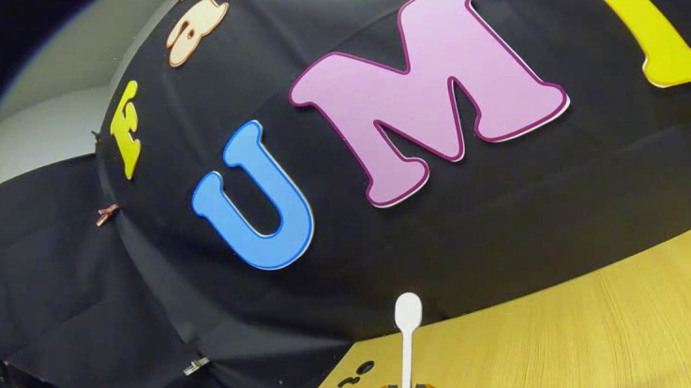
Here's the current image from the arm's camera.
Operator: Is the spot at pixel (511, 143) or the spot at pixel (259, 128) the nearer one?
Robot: spot at pixel (511, 143)
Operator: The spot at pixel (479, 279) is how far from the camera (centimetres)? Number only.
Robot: 50.9
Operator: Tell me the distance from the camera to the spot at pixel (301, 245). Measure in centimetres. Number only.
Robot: 62.5
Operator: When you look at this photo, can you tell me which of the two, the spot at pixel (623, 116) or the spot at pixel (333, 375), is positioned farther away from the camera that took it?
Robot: spot at pixel (333, 375)
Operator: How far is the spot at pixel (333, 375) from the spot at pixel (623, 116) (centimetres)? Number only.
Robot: 87.7
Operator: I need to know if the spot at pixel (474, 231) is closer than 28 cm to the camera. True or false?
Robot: False
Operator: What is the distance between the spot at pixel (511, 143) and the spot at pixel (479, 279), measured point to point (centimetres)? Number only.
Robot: 29.6
